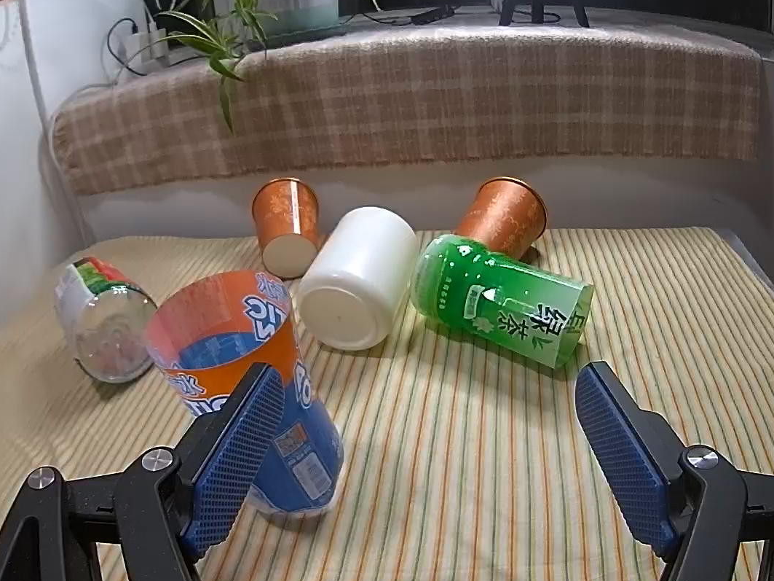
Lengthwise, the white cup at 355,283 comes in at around 4.5 inches.
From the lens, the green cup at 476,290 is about 11.4 inches away.
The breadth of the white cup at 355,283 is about 2.6 inches.
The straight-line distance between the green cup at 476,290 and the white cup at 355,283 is 3.1 inches.
